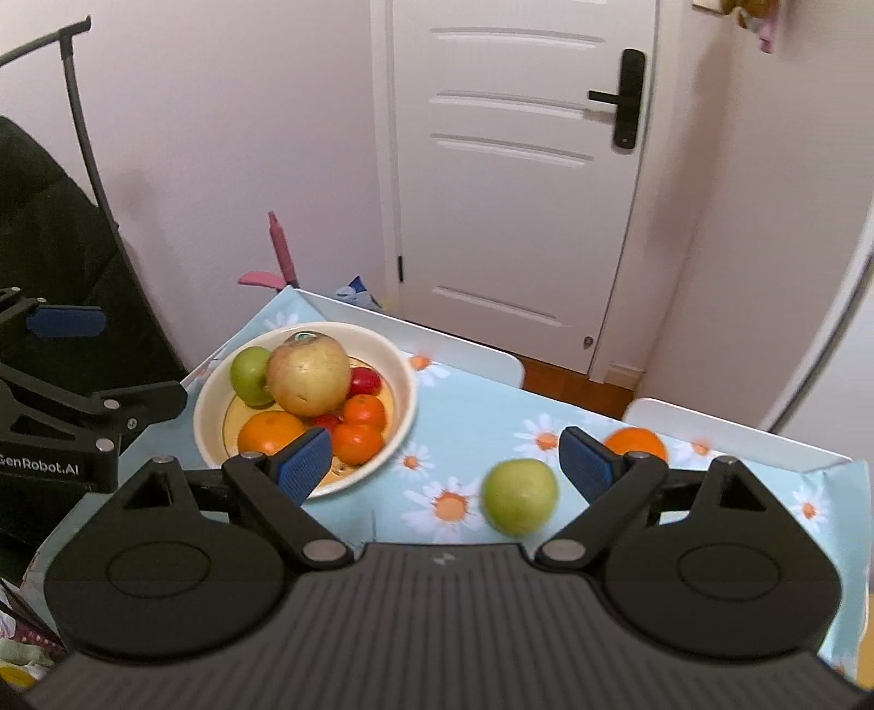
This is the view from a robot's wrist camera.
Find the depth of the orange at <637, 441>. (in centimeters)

Roughly 27.5 centimeters.

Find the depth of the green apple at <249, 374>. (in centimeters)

Roughly 32.6 centimeters.

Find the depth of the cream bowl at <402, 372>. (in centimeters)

Roughly 36.0 centimeters.

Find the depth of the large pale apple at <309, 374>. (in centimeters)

Roughly 29.4 centimeters.

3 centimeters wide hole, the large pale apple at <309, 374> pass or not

Nope.

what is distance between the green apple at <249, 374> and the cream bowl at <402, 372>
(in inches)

Roughly 5.4 inches.

